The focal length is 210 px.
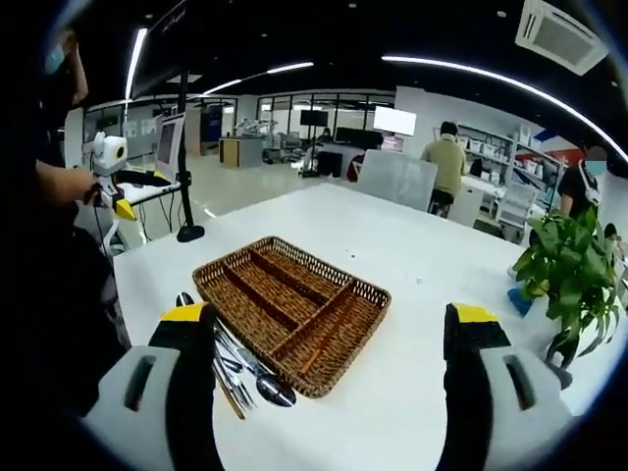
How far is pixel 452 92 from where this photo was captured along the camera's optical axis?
348.0 cm

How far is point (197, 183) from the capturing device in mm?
3541

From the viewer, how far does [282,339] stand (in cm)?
31.9

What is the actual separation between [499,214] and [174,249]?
2844 mm

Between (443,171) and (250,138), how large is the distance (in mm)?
4486

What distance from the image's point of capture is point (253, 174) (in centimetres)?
442.1

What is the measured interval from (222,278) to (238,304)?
97 millimetres

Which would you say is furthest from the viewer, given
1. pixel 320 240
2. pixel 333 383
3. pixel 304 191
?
pixel 304 191

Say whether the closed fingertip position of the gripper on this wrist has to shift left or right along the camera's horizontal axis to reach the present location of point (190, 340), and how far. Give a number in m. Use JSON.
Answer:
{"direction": "left", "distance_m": 0.068}

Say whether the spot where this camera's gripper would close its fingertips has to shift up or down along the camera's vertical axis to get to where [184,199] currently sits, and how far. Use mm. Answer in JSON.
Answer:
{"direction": "up", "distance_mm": 139}

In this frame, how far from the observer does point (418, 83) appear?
3861mm

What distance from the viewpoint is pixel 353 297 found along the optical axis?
43.2 cm

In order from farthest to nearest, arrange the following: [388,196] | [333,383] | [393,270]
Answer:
[388,196] > [393,270] > [333,383]

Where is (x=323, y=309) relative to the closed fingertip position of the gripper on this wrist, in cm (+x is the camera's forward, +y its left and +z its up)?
(22.4, 1.4, -10.9)

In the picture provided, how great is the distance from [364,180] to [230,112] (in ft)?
20.131

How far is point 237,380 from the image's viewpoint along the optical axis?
22.7 centimetres

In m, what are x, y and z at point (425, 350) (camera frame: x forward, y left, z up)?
(0.317, -0.201, -0.264)

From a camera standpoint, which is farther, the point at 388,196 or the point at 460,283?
the point at 388,196

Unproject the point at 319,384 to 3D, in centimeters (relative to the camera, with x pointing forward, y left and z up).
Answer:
(24.5, 0.8, -25.5)

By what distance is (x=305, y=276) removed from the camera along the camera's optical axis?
1.585ft

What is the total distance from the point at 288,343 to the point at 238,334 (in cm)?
8.7

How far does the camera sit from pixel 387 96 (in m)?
4.584

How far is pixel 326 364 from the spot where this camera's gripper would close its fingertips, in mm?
240

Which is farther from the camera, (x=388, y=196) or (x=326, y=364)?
(x=388, y=196)

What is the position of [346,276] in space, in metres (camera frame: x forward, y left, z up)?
(0.444, -0.049, -0.126)

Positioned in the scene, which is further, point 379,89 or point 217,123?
point 217,123

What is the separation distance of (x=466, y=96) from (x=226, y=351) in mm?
5524
